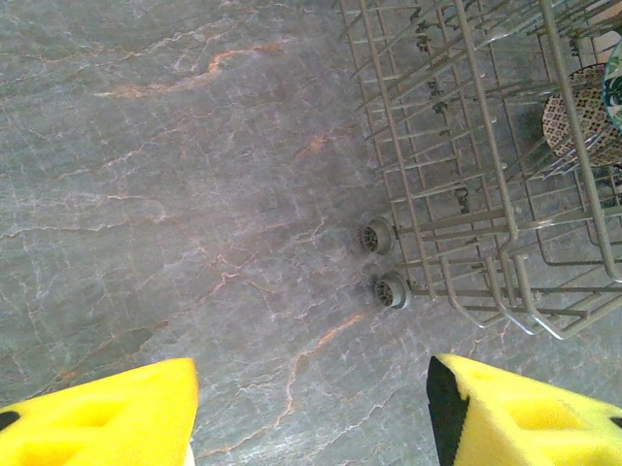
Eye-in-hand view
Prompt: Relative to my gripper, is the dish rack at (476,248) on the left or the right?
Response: right

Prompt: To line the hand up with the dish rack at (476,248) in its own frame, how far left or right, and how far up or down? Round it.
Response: 7 in to the right / 5 in down

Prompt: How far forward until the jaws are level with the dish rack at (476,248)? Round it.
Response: 11 in

